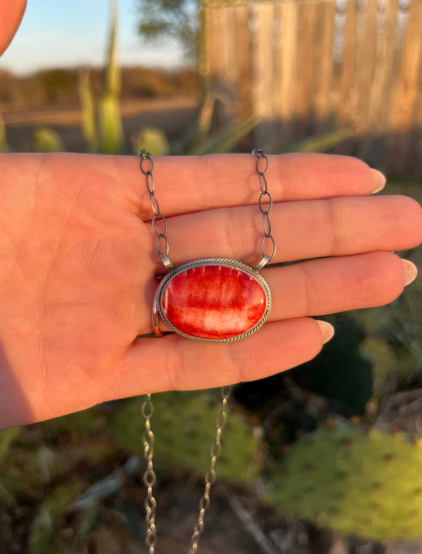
- Estimate how far from the lens the spot at pixel (150,321) is. Answer in centimetres. Number only.
= 21.6
- Estimate how far from the lens the silver bezel setting @ (207,263) is. Answer in centimetres. Number only.
= 20.6
- In three-dimensional space, how far apart are the silver bezel setting @ (207,263) and the oval red stone @ (213,301), in centimetres? Number only.
= 1.2
- The oval red stone @ (213,301) — depth, in centimetres? Number only.
= 20.4
- Depth estimate for the spot at pixel (389,371), please. Answer in centimetres. Number only.
= 28.3
